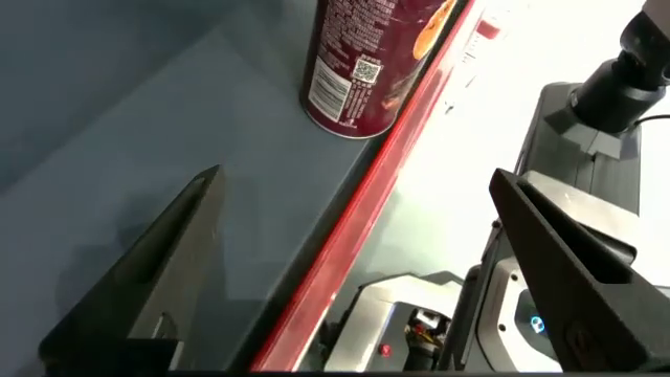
Q1. I'd like to know the distance between the spot at column 218, row 123 and the spot at column 509, row 132. (Unit: centimetres) Roughly is fine. Reply in plain English.
A1. As the crow flies, the spot at column 218, row 123 to the spot at column 509, row 132 is 160 cm.

Q2. I'd like to know the distance between the spot at column 505, row 330 and the spot at column 322, row 89. (Unit: centimetres) Roughly is fine. Reply in plain English.
A2. As the crow flies, the spot at column 505, row 330 to the spot at column 322, row 89 is 31 cm.

Q3. I'd like to know the distance between the spot at column 42, row 48 and the spot at column 148, row 81. (Unit: centimetres) Roughly is fine. Reply in plain English.
A3. As the crow flies, the spot at column 42, row 48 to the spot at column 148, row 81 is 7 cm.

Q4. Estimate depth: the spot at column 269, row 126. (Unit: centimetres) Roughly is fine. Reply in plain English.
A4. The camera sees the spot at column 269, row 126 at a depth of 21 cm.

